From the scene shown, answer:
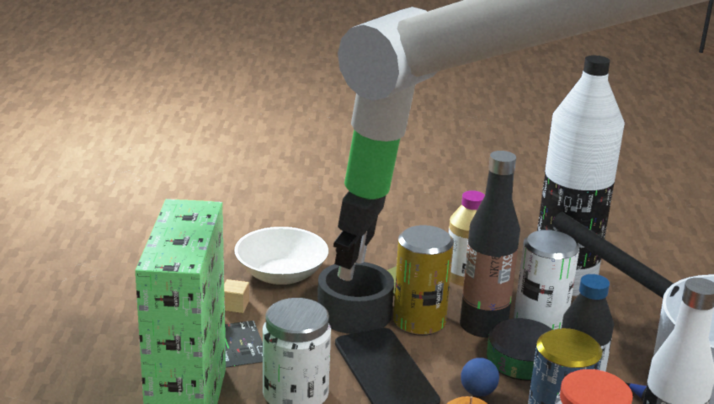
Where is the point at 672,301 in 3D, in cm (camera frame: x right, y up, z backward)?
(37.2, -11.8, -124.9)

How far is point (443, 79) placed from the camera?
6.832 feet

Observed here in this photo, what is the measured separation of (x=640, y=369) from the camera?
4.100ft

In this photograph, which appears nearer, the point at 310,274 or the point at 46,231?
the point at 310,274

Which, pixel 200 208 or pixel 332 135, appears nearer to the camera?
pixel 200 208

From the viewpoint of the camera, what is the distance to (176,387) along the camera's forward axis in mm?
1048

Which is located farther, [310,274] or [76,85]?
[76,85]

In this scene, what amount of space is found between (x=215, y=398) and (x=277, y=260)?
0.318m

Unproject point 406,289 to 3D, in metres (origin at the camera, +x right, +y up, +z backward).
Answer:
(0.059, -0.105, -1.267)

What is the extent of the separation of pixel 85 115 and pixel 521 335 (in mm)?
955

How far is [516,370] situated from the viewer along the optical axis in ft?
3.974

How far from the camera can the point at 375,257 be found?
1457mm

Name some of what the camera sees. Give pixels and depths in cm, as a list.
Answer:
- bottle (583,159): 129.9 cm
- cube (236,295): 130.9 cm

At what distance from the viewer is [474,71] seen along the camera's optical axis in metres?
2.132

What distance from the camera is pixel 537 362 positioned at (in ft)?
3.529

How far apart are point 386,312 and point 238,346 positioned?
184 millimetres

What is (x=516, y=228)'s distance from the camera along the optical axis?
1.241 metres

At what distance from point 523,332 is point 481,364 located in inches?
3.75
